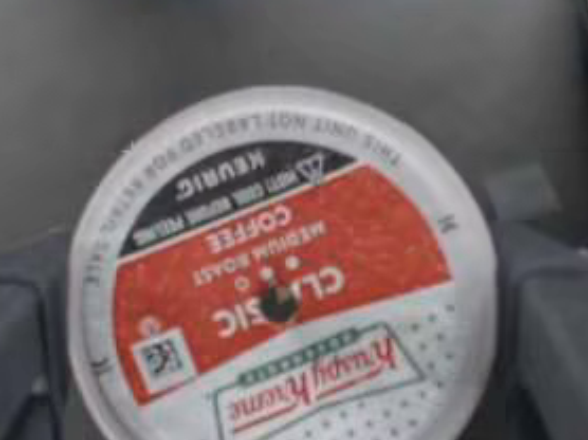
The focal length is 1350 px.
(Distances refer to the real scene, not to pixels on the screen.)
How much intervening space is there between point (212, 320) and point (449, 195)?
2.4 centimetres

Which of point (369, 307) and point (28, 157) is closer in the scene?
point (369, 307)

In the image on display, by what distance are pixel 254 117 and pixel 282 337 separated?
2.0 cm

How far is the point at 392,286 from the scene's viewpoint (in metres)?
0.12

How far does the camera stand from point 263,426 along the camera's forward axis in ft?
0.39

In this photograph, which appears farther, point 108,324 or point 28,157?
point 28,157

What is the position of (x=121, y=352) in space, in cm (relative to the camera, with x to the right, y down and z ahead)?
(-1.6, 1.2, 12.1)

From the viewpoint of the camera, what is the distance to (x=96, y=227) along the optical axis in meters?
0.12

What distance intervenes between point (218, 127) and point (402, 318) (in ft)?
0.08

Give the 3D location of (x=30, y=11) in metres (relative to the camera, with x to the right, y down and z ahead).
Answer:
(-0.098, -0.078, 0.503)

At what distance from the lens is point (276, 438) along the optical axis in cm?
11.9

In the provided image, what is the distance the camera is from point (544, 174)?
1.356ft

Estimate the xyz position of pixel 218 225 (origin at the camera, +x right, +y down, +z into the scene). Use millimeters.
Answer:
(-7, 0, 121)

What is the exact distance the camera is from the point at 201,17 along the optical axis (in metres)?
0.48

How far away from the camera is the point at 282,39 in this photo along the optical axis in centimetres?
47.1

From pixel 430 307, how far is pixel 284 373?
0.01 metres

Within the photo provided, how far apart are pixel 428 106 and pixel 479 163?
1.19 inches

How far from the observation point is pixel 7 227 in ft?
1.43

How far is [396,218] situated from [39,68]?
0.38 metres

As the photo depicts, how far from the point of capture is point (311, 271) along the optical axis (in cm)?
11.9
